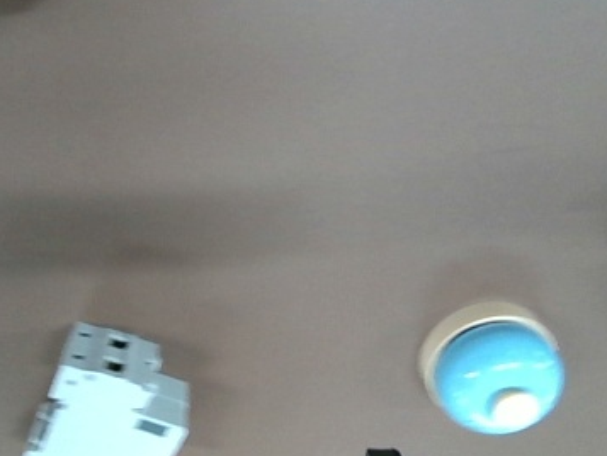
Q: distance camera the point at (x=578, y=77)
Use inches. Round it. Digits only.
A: 11
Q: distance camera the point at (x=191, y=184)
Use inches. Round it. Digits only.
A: 11
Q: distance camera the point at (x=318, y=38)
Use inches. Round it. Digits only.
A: 11
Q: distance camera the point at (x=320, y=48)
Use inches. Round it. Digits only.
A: 11
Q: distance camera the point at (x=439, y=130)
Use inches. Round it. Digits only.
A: 12
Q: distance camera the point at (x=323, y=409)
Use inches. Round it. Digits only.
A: 14
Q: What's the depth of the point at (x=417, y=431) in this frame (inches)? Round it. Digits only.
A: 15
